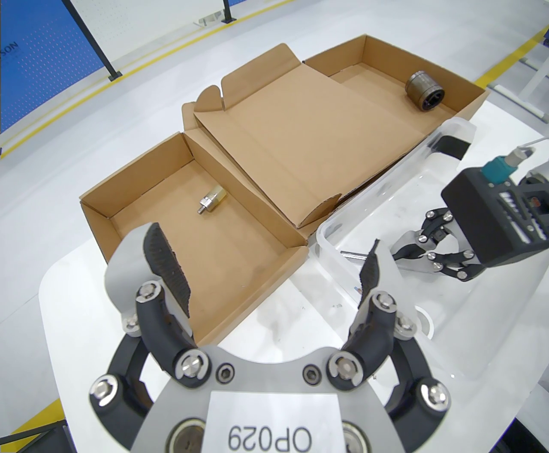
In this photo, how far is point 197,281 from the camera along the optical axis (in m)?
0.316

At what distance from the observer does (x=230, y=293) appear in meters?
0.303

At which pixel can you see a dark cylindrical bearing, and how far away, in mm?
[425, 91], 396 mm

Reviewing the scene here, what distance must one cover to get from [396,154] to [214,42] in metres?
2.692

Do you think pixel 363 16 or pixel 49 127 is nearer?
pixel 49 127

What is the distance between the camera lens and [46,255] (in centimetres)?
120.5

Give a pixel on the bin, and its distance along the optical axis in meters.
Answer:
(333, 224), 0.243 meters

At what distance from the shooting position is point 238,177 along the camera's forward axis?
31.4 cm

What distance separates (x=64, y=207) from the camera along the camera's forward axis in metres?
1.346

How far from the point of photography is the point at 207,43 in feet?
6.837

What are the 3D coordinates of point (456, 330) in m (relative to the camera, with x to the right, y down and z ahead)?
(0.251, 0.132, 0.253)

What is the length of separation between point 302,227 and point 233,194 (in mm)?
162

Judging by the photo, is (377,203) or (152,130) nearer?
(377,203)

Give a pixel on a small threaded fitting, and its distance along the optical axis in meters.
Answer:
(212, 200), 0.352 meters

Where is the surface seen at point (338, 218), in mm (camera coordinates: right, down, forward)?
(85, -13, 241)

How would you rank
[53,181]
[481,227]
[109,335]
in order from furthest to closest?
[53,181] → [109,335] → [481,227]

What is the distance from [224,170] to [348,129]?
0.726 ft

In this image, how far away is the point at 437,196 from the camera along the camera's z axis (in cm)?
33.7

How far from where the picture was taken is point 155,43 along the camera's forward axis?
6.876 ft

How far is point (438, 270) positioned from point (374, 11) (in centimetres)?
321.2
